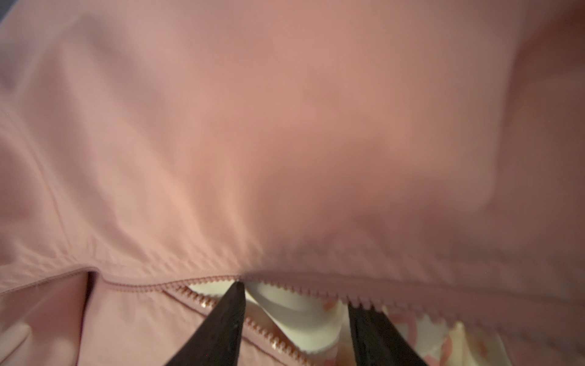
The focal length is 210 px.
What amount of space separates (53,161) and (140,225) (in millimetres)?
45

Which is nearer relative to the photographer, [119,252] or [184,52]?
[184,52]

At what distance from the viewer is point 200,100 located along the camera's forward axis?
65 millimetres

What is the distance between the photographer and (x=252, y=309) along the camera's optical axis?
0.103 m

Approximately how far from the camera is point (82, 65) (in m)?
0.074

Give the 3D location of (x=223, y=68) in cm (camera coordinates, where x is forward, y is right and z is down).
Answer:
(6.3, -2.2, -3.1)

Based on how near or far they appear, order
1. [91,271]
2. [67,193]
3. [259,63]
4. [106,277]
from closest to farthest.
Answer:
[259,63]
[67,193]
[106,277]
[91,271]

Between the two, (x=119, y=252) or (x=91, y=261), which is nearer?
(x=119, y=252)

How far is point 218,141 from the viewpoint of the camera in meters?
0.066

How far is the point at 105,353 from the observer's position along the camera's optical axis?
13.1cm

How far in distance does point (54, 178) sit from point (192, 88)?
0.265 ft

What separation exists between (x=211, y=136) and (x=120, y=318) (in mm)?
133

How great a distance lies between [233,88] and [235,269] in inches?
2.44

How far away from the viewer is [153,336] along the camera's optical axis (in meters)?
0.115

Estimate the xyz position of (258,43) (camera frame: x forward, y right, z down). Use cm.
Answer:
(6.0, -1.1, -3.7)

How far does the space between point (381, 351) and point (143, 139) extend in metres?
0.098

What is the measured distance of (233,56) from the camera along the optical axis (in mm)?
62

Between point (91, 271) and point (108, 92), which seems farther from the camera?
point (91, 271)

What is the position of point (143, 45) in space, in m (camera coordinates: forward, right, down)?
(0.069, -0.051, -0.041)

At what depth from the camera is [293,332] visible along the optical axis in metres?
0.094

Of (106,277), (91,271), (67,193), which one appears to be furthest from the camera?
(91,271)

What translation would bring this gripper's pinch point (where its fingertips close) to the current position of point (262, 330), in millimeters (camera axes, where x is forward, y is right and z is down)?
(6, -15, 20)

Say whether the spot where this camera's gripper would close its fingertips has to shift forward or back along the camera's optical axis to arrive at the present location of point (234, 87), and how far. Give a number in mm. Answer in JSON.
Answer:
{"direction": "back", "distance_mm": 32}

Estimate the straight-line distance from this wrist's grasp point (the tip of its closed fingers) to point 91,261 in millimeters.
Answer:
125

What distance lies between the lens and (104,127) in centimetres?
7.7

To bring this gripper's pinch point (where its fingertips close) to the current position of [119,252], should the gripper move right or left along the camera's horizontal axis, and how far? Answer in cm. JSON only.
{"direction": "left", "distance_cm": 8.3}

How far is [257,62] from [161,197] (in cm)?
5.8
